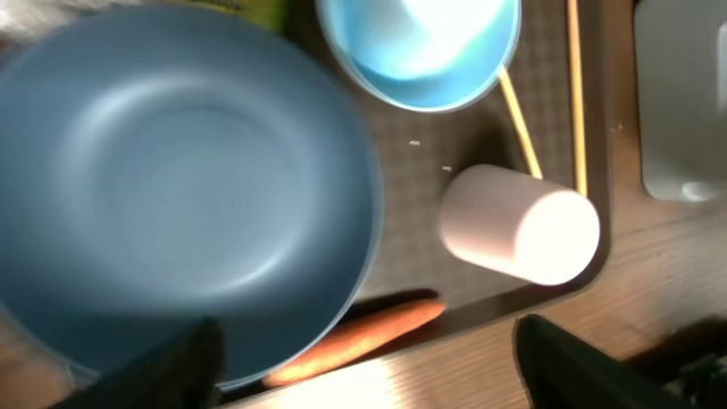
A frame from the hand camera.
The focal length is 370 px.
- If I crop the image to keep only what lies right of the gripper, will the cup still be in the crop?
1. yes
2. no
- 1.
- Between the cup and the image centre, which has the smaller pixel x-coordinate, the object or the centre?
1. the centre
2. the object
- 1.
